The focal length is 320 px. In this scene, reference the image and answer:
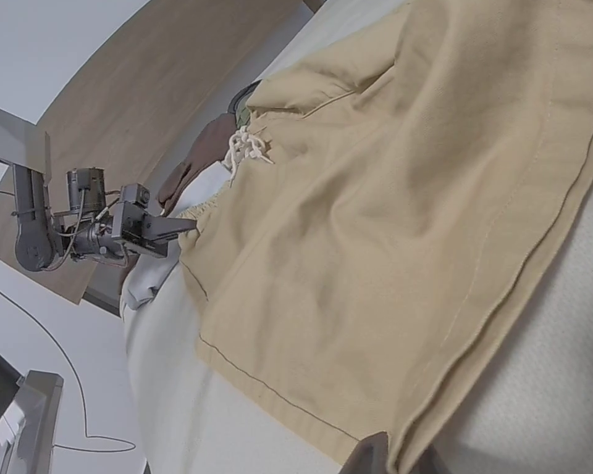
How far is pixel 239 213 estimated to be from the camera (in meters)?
0.318

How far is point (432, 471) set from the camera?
0.195 feet

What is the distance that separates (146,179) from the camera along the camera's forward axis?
1002 mm

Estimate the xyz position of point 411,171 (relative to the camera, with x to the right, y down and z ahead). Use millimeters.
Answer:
(47, -28, 129)

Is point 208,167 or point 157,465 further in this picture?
point 208,167

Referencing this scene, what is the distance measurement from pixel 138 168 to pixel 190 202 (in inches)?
23.49

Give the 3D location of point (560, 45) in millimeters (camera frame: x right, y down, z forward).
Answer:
(100, -84, 91)

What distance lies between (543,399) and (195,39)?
1314 millimetres

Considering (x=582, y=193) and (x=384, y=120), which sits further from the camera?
(x=384, y=120)

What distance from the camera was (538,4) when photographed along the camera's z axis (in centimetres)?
9.2

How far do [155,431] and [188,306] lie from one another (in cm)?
12.9

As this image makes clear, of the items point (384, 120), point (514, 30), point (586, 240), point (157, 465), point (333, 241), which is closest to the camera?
point (586, 240)

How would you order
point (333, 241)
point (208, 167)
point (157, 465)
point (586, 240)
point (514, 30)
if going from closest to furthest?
point (586, 240), point (514, 30), point (333, 241), point (157, 465), point (208, 167)

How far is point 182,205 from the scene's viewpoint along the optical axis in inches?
21.18

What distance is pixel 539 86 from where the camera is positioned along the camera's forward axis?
9.9 cm

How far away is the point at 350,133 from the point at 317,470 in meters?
0.200

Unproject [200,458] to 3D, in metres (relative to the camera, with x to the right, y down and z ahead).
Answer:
(-0.073, 0.144, 0.190)

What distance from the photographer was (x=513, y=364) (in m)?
0.075

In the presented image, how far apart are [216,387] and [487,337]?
0.629ft

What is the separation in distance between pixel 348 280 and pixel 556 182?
0.339 ft

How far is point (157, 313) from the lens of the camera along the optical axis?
454 millimetres

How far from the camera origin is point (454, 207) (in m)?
0.125

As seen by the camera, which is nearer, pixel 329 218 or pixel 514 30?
pixel 514 30
